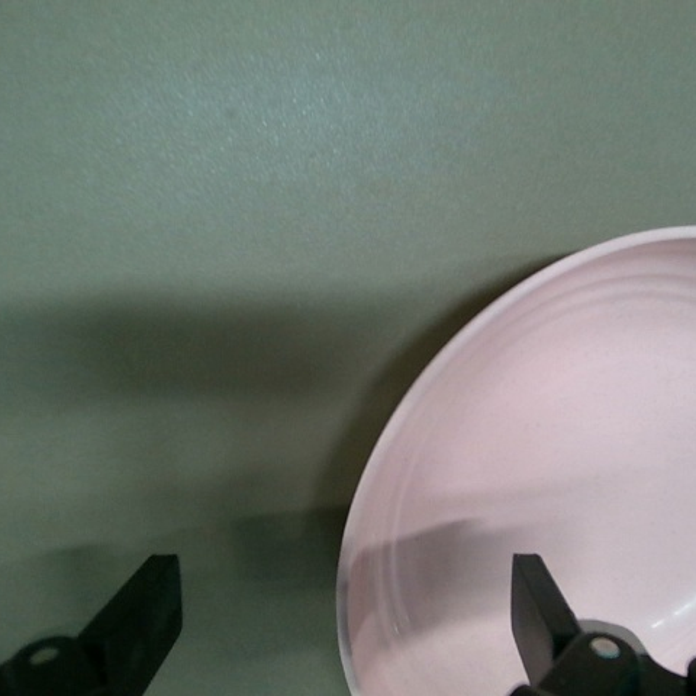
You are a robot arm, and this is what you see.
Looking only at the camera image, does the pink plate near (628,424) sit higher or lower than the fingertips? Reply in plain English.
The pink plate near (628,424) is higher in the camera image.
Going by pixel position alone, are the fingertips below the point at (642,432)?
Yes.
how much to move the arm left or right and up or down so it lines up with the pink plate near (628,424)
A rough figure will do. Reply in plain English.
Move 9 centimetres to the right and 4 centimetres up.
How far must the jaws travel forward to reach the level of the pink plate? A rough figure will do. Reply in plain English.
That'd be 2 centimetres.
